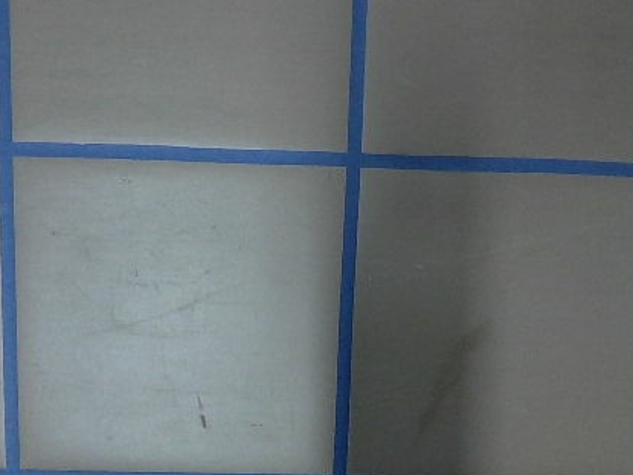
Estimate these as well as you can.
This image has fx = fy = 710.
Query: How far off is the spot at pixel (330, 457) from whoever took this picture? Measure in cm.
Result: approx. 52.3 cm
Query: What's the range from the camera to the spot at pixel (597, 463)? Measure in cm.
Result: approx. 53.1 cm
Query: How far back from the lens is the spot at pixel (449, 170)? Measure in cm.
Result: approx. 49.8 cm
